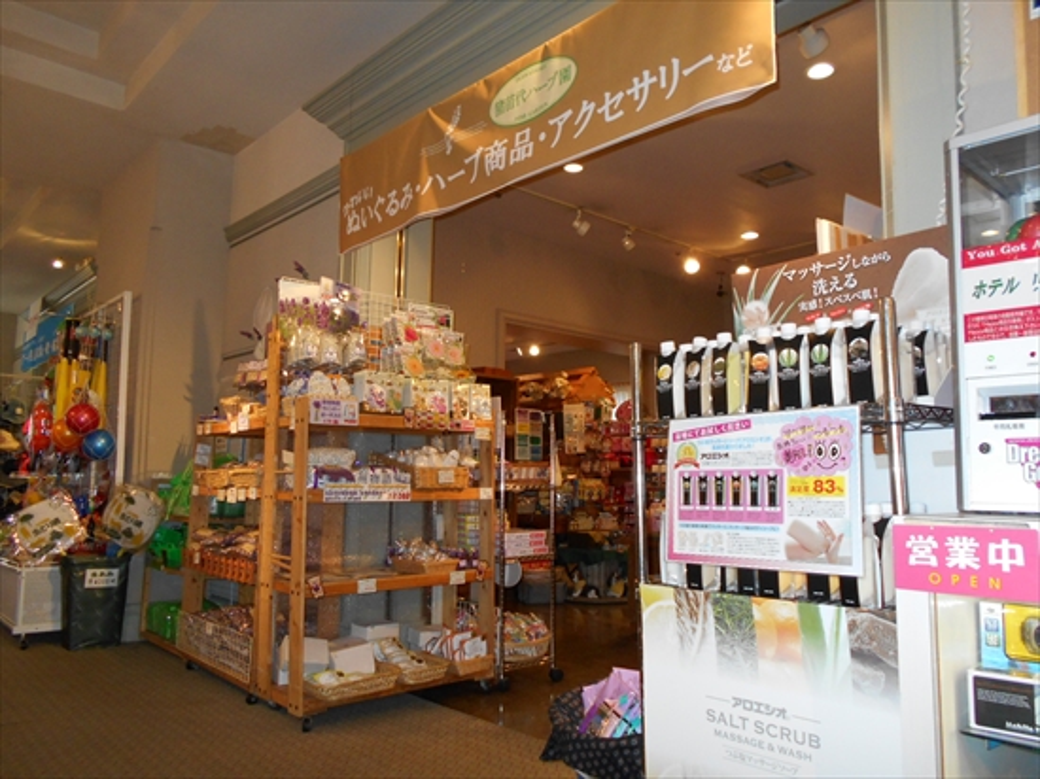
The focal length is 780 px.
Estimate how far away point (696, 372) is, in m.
1.683
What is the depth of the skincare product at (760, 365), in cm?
159.5
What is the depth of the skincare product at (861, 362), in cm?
144.0
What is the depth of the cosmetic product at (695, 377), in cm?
170.8
